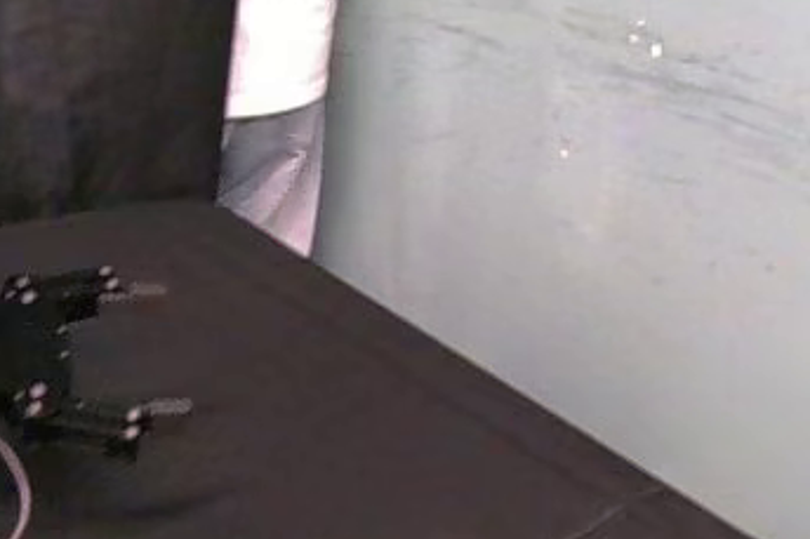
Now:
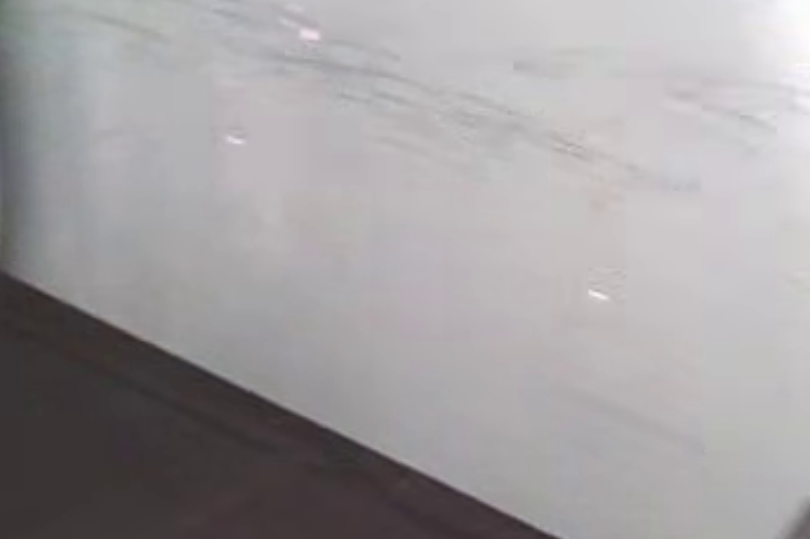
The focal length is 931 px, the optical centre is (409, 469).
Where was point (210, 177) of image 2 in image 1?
[532, 187]
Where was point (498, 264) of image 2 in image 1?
out of view
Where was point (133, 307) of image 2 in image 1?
[437, 303]
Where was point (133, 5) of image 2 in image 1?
[475, 14]
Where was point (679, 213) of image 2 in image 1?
out of view
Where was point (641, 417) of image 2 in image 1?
out of view
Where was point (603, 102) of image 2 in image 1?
out of view
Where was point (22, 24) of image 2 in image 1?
[364, 28]
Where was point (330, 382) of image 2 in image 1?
[631, 401]
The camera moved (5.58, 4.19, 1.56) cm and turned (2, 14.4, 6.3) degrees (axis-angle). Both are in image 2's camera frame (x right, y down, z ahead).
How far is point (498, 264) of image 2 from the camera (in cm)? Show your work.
Same point in image 1: out of view, so can't triangulate
Depth ≈ 76.5 cm
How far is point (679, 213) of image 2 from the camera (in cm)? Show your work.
Same point in image 1: out of view, so can't triangulate
Depth ≈ 66.1 cm
